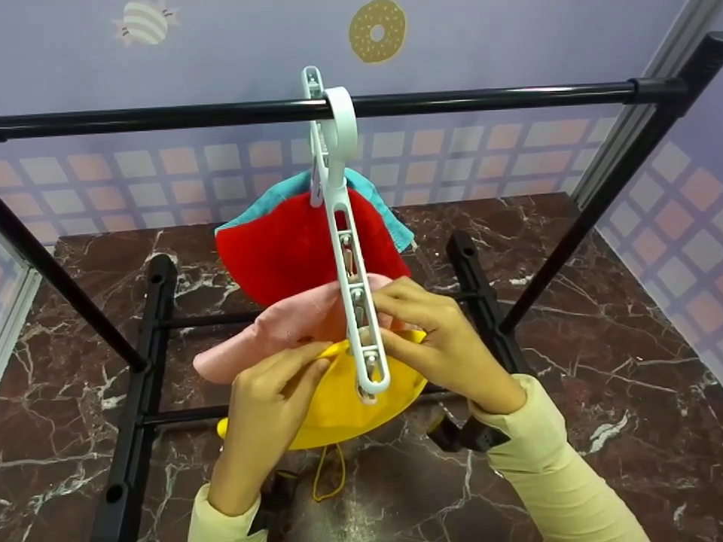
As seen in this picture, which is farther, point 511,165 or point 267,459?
point 511,165

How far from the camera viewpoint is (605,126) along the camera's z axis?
0.85 meters

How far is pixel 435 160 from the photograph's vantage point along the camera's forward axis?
0.82m

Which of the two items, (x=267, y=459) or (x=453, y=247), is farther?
(x=453, y=247)

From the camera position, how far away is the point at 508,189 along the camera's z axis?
91.7 centimetres

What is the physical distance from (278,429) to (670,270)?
80.3 centimetres

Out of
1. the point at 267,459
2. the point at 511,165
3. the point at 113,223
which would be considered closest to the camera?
the point at 267,459

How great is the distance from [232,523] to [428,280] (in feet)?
1.74

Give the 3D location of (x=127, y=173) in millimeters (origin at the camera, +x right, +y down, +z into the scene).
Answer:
(-428, -178, 690)

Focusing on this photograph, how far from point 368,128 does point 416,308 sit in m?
0.50

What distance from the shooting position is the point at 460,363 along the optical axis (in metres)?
0.32

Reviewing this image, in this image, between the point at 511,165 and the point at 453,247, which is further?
the point at 511,165

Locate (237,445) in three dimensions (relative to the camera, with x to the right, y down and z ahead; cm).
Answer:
(-10.2, 14.4, 31.6)

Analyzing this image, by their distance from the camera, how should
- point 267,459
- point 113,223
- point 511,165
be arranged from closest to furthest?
1. point 267,459
2. point 113,223
3. point 511,165

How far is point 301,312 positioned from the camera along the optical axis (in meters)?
0.40

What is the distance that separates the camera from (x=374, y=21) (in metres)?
0.61

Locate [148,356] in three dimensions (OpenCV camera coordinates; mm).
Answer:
(-318, 128, 562)

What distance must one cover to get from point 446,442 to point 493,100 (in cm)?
30.4

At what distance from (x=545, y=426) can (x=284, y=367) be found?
0.713ft

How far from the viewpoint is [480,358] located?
324 mm

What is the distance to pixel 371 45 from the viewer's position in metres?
0.63

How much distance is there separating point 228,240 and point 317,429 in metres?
0.25

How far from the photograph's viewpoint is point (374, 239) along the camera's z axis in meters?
0.51
